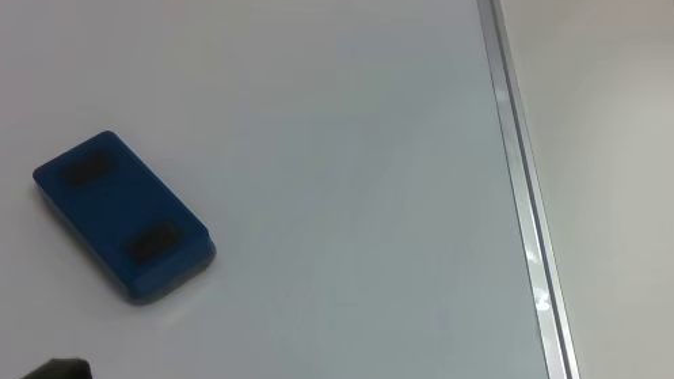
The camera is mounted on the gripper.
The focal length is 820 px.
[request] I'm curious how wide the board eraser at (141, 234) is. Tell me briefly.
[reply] Probably around 55 mm.
